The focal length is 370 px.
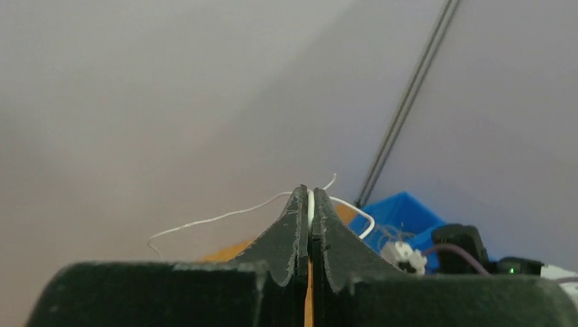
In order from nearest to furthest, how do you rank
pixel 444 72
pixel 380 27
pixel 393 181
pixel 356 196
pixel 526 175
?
1. pixel 380 27
2. pixel 526 175
3. pixel 444 72
4. pixel 393 181
5. pixel 356 196

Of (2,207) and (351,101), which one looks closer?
(2,207)

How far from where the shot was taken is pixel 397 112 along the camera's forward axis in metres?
1.024

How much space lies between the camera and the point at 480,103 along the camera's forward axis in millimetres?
872

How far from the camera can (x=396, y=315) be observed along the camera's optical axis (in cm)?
3.1

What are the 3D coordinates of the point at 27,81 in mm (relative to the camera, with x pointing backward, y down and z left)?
(-429, -94, 297)

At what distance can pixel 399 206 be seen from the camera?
108.2 cm

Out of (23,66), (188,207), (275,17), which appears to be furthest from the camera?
(188,207)

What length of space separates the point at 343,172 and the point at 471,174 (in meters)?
0.337

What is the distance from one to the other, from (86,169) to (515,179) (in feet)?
2.918

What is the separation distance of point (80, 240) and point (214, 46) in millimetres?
373

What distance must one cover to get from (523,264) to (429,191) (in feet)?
1.631

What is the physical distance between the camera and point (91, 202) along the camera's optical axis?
0.573 m

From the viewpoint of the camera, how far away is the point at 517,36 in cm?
78.6

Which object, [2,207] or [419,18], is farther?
[419,18]

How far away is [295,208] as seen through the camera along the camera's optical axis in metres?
0.117

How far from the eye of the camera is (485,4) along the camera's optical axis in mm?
824

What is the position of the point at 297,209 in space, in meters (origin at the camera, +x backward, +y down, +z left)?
(-0.116, 0.014, -0.003)

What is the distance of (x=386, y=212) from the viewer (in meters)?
1.049

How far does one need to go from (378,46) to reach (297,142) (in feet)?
0.931

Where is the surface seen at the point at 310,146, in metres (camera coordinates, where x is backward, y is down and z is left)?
(-0.855, -0.041, -0.051)

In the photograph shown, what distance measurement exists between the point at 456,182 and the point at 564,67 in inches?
14.52

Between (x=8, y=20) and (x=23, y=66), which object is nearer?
(x=8, y=20)
